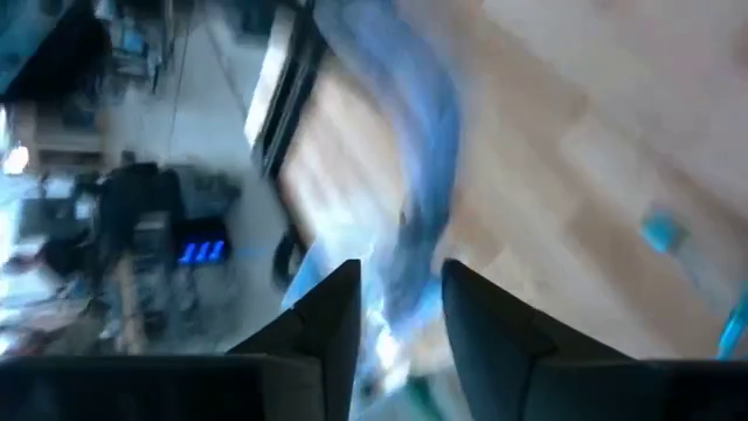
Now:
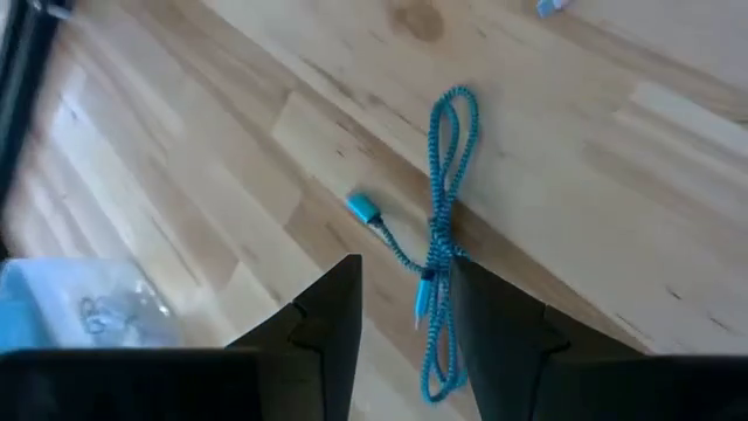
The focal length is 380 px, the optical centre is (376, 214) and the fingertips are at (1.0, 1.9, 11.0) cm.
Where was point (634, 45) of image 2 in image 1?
out of view
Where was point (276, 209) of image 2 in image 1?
[552, 209]
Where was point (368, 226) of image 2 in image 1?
[662, 254]
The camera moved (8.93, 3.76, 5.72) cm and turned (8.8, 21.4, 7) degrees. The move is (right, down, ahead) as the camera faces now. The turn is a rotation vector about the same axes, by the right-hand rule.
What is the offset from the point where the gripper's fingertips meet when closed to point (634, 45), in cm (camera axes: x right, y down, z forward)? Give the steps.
In image 1: out of view, so can't triangulate
Depth ≈ 15.8 cm
Right of the camera ≈ 10.9 cm
Down from the camera ≈ -7.1 cm
From the fingertips = (right, down, depth) - fingertips = (10.9, -7.1, 15.8) - (1.0, 1.9, 11.0) = (9.9, -9.0, 4.8) cm
Between the fingers? no
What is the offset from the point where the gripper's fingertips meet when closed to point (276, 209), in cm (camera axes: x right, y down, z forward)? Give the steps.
In image 1: (552, 209)
Lens distortion: small
Corrected for the turn = (552, 209) rotated by (-8.8, -21.4, -7) degrees = (401, 255)
Parallax in x = 401 - 276 = 125 px
Pixels from centre = 401 - 376 = 25 px
Depth = (focal length · move right - pixels from centre · move ahead) / parallax = (380 · 8.93 - 25 · 5.72) / 125 = (3393.4 - 143) / 125 = 3250.4 / 125 = 26.0 cm
Right of the camera = (x - centre x) · depth / focal length = (276 - 376) · 26.0 / 380 = -6.8 cm
Down from the camera = (y - centre y) · depth / focal length = (209 - 214) · 26.0 / 380 = -0.3 cm
From the fingertips = (right, down, depth) - fingertips = (-6.8, -0.3, 26.0) - (1.0, 1.9, 11.0) = (-7.8, -2.2, 15.0) cm
Between the fingers? no
